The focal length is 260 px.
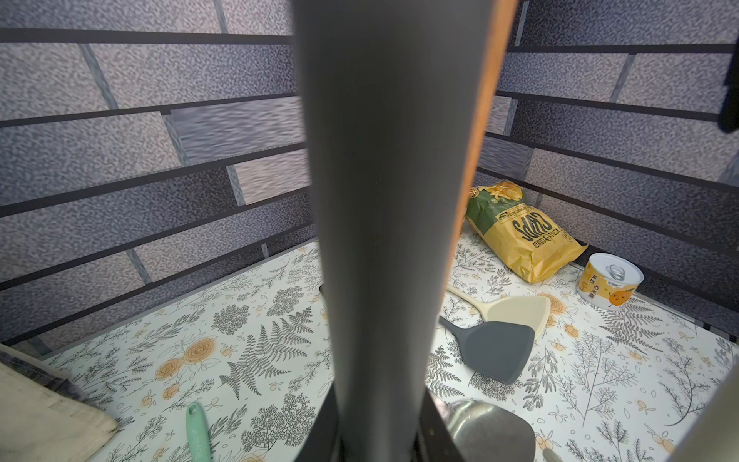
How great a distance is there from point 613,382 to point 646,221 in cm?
32.4

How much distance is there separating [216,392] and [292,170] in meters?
0.397

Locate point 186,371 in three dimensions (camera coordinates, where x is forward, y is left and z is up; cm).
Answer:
(37.2, 26.9, -19.1)

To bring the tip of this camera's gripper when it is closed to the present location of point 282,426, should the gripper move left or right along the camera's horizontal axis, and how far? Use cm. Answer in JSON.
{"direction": "left", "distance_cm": 11.2}

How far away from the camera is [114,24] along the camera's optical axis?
1.099 feet

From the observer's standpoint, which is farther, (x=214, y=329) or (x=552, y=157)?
(x=552, y=157)

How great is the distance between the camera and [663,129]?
17.50 inches

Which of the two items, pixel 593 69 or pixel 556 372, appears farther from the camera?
pixel 593 69

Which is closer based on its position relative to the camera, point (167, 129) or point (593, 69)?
point (167, 129)

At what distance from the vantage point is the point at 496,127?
2.182 ft

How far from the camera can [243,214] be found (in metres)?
0.538

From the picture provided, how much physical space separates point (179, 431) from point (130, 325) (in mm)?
225

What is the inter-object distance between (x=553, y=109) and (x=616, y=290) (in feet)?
1.186

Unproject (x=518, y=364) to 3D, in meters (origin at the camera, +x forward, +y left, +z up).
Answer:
(0.353, -0.197, -0.171)

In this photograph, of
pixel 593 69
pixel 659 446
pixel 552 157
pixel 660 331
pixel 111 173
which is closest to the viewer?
pixel 659 446

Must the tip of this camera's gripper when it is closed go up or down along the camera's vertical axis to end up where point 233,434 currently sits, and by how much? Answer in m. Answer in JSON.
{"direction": "down", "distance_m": 0.180}

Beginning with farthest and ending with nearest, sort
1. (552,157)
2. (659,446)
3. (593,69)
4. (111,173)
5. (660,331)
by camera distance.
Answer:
(552,157) → (593,69) → (660,331) → (111,173) → (659,446)

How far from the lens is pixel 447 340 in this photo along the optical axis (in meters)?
0.412

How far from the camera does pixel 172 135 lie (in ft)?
1.363

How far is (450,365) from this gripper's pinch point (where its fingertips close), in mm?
335

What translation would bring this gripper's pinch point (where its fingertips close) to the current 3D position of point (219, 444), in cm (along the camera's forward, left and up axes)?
(20.7, 18.1, -18.5)

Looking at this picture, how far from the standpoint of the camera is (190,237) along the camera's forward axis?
1.602 ft

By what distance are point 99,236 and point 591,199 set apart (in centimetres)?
91.2

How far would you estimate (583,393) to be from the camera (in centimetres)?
34.6

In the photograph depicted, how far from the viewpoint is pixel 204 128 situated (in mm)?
440

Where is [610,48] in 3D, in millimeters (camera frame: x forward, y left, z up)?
(462, -423, 303)

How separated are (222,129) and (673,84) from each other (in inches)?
29.83
